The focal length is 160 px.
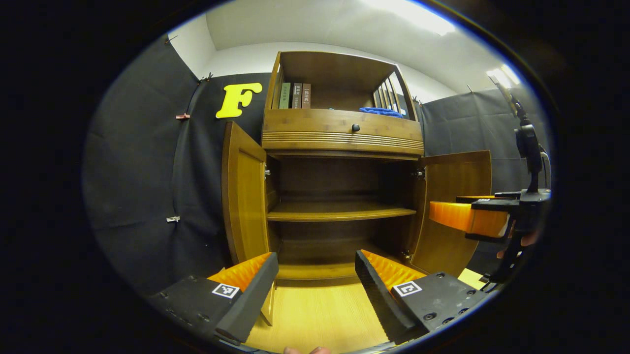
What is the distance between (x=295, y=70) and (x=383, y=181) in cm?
84.0

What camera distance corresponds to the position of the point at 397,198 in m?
0.646

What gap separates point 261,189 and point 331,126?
11.65 inches

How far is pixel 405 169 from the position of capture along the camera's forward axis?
582 mm

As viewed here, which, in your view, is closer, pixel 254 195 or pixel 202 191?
pixel 254 195

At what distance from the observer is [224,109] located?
0.820 metres

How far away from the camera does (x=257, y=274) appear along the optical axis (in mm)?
96

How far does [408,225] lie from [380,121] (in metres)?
0.477

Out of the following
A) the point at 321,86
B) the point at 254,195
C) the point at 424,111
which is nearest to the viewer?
the point at 254,195

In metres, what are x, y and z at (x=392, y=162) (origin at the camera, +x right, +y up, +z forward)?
(0.385, 0.091, 0.692)

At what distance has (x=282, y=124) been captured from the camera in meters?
0.445

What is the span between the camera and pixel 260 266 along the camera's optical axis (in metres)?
0.110

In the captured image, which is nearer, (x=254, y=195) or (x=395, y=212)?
(x=254, y=195)

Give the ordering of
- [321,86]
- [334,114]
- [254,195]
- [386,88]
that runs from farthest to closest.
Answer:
[321,86], [386,88], [334,114], [254,195]

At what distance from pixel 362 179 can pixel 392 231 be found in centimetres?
36.3

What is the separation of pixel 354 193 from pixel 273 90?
70.6 cm

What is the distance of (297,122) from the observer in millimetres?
448

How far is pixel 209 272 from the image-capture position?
31.02 inches

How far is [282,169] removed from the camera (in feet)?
2.677

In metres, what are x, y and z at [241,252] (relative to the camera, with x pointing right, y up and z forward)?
(-0.108, -0.126, 0.197)

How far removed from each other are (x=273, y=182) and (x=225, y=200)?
447mm

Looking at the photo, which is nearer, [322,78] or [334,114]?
[334,114]

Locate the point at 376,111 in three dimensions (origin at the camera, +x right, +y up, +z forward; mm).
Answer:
(256, 310, 539)
